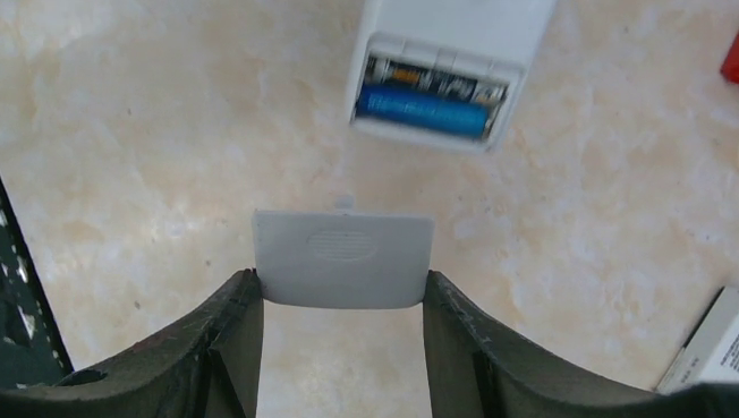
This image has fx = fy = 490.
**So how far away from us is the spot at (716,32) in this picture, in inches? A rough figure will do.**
Maybe 14 in.

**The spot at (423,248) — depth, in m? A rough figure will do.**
Around 0.14 m.

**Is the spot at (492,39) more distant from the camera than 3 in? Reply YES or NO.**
YES

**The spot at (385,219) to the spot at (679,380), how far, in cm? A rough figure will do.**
My estimate is 29 cm.

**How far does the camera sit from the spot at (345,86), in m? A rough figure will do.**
Roughly 0.30 m.

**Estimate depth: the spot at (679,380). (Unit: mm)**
I'd estimate 320 mm.

